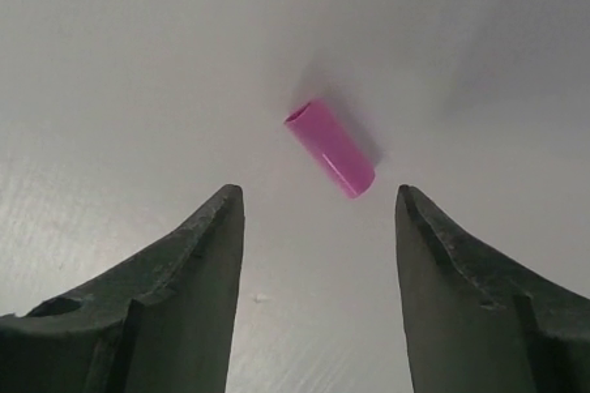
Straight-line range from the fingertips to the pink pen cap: 0.025 m.
